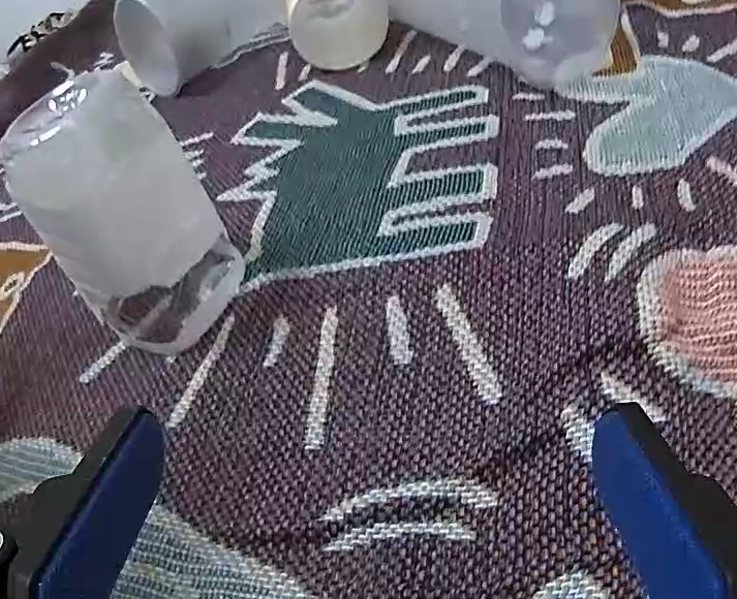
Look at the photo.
point (337, 381) distance to camera:
8.9 inches
sensor-to-point (479, 184) distance:
10.9 inches
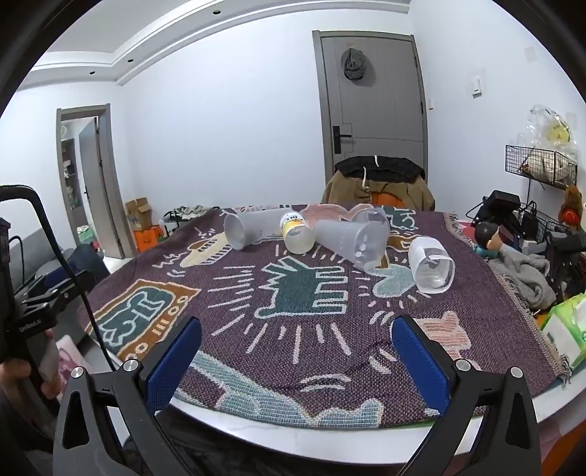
point (423, 140) distance to camera:
60.0 inches
sensor-to-point (111, 208) distance:
86.7 inches
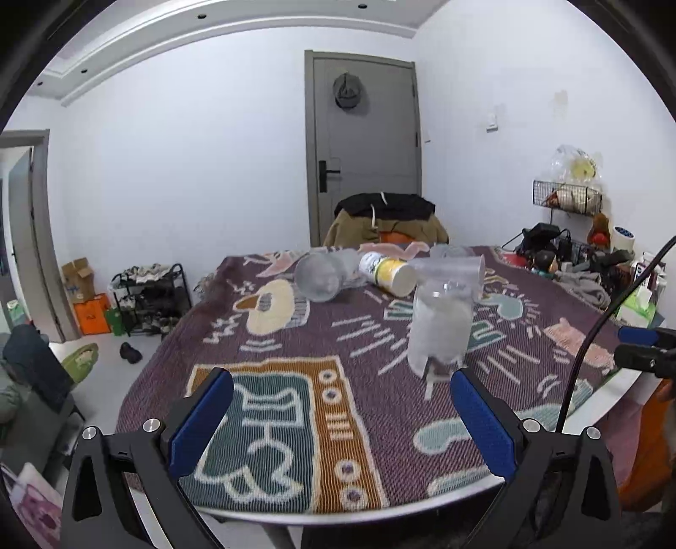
point (410, 230) distance to camera:
49.0 inches
sensor-to-point (344, 376) distance:
11.1 inches
